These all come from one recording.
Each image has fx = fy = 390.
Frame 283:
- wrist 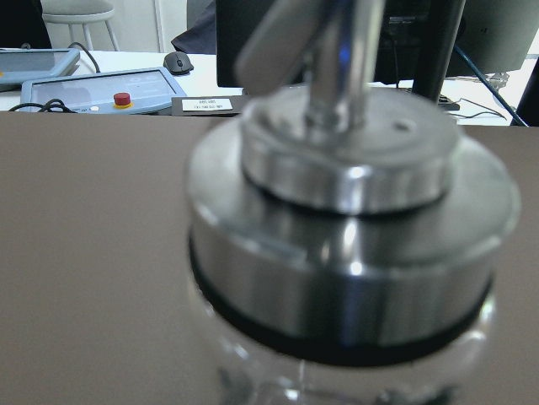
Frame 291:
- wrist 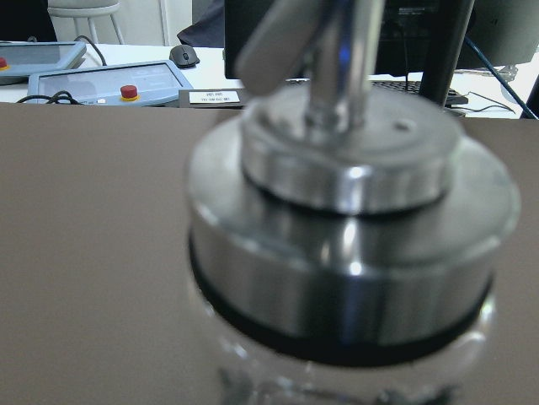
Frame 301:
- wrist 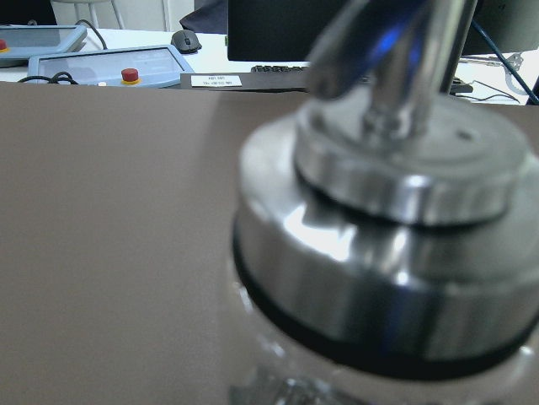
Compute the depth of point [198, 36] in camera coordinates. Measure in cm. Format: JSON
{"answer_cm": 106.4}
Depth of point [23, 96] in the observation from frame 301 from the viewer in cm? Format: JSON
{"answer_cm": 46.5}
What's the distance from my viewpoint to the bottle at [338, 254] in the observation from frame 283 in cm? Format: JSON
{"answer_cm": 24.6}
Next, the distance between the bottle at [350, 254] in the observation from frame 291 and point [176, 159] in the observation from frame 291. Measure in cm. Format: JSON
{"answer_cm": 23.1}
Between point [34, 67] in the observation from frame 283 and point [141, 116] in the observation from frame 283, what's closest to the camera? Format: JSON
{"answer": "point [141, 116] in the observation from frame 283"}
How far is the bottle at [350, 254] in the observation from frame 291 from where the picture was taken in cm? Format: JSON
{"answer_cm": 24.7}
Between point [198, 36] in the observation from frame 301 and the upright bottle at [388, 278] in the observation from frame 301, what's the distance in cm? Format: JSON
{"answer_cm": 99.9}
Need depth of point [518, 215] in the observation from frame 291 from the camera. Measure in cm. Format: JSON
{"answer_cm": 35.0}
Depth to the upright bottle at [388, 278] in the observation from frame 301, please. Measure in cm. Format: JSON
{"answer_cm": 24.3}
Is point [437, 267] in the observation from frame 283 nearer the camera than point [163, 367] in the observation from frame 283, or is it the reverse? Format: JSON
{"answer": "point [163, 367] in the observation from frame 283"}
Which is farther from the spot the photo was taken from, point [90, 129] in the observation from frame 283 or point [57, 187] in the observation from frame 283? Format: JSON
{"answer": "point [90, 129] in the observation from frame 283"}
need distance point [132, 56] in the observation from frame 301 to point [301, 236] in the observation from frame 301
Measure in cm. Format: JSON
{"answer_cm": 71.5}
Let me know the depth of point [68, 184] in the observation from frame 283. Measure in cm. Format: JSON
{"answer_cm": 37.4}
